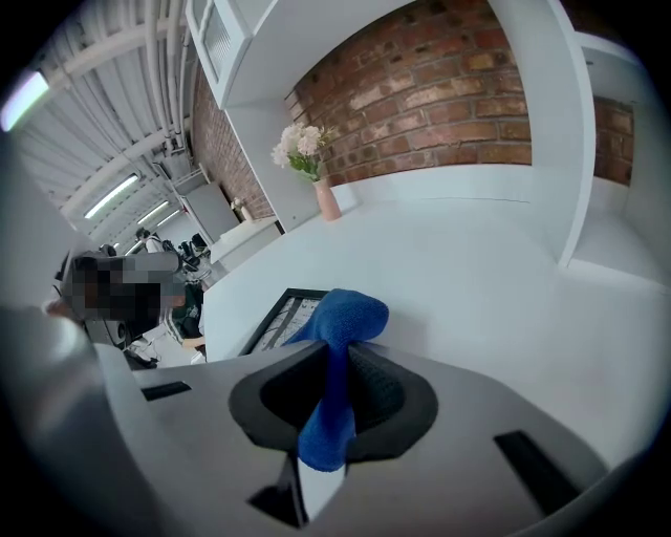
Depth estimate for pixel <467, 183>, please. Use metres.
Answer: 0.291 m.
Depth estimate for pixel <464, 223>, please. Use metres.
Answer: 0.240 m.
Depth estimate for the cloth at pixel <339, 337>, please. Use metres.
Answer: 0.100 m.
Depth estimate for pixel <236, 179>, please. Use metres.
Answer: 1.426 m.
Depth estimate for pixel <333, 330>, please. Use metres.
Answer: 0.102 m.
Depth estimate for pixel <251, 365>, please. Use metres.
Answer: 0.062 m.
